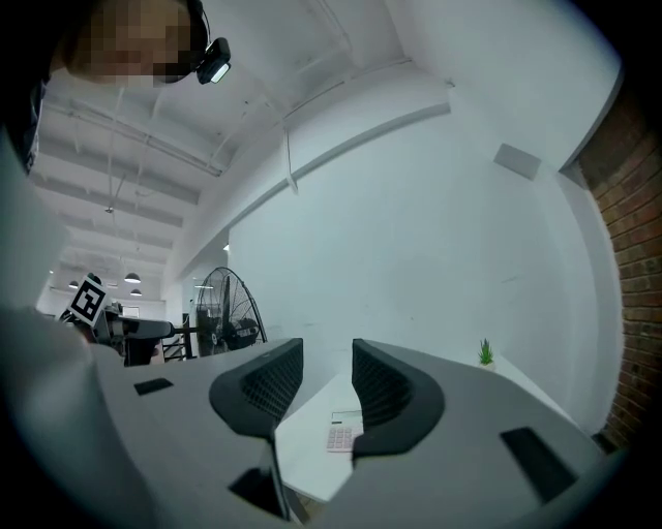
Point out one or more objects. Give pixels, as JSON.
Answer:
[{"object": "calculator", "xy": [339, 435]}]

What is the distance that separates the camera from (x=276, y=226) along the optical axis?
1.21 meters

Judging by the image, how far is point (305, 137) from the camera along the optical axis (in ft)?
3.90

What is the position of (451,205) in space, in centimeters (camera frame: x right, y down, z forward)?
(59.3, -27.2, 61.2)

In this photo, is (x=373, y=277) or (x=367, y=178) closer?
(x=373, y=277)

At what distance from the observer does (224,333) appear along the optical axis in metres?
0.73

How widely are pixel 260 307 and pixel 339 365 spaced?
74.5cm

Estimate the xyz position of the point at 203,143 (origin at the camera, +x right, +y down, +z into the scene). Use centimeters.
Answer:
(-201.8, -191.9, 174.1)

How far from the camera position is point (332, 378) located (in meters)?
0.75

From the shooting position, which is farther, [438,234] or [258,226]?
[258,226]

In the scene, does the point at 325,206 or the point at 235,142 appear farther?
the point at 235,142

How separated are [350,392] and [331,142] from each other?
4.999 feet

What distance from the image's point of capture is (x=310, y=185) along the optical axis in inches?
43.38

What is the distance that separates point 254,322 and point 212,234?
172.4 cm

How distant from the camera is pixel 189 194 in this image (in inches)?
112.96

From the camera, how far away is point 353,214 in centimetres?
87.7

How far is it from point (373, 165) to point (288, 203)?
2.313 feet

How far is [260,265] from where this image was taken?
1235 millimetres
